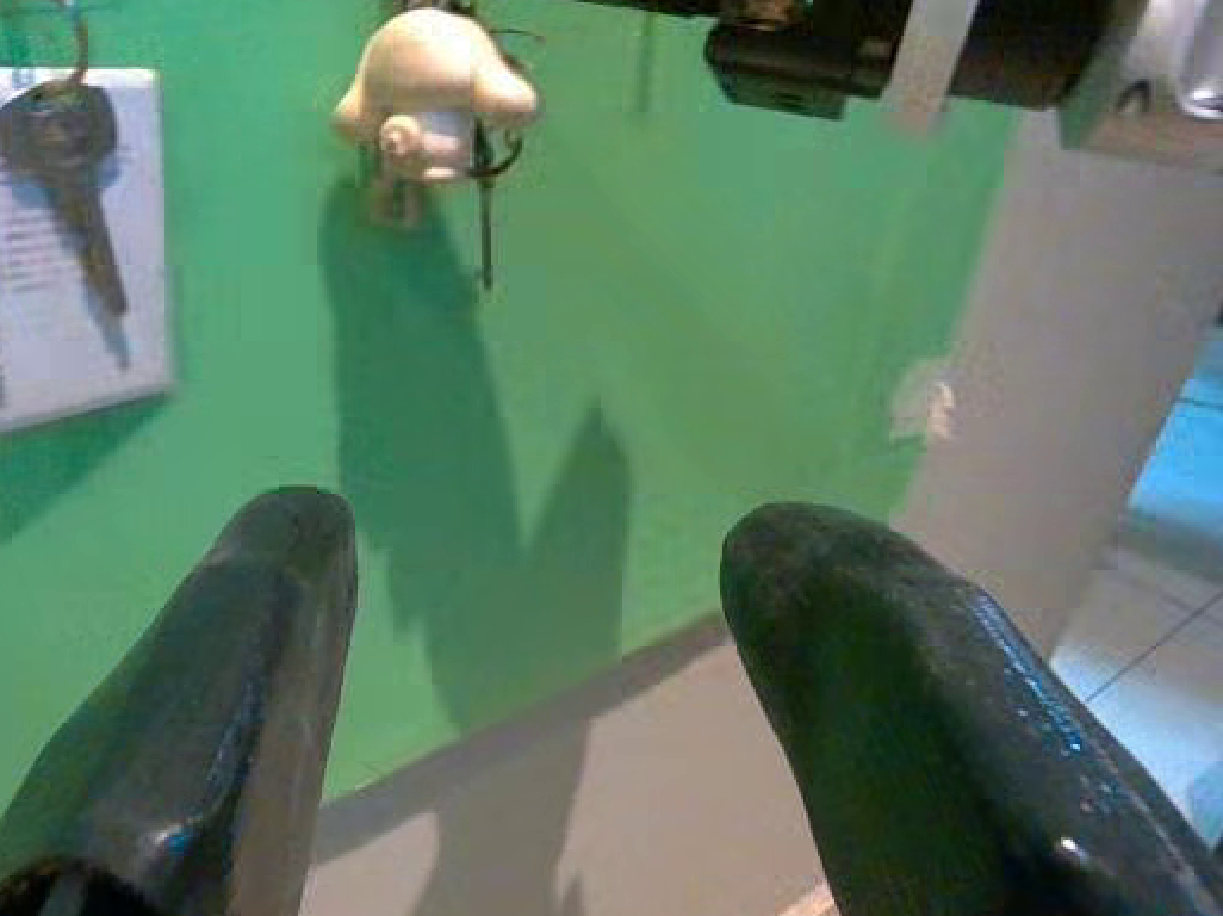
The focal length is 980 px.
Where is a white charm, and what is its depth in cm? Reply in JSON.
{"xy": [435, 75], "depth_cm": 21.0}
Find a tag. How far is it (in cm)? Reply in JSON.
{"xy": [48, 359], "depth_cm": 23.3}
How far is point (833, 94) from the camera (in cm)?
18.1
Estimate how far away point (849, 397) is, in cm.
46.5
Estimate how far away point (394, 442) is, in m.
0.314
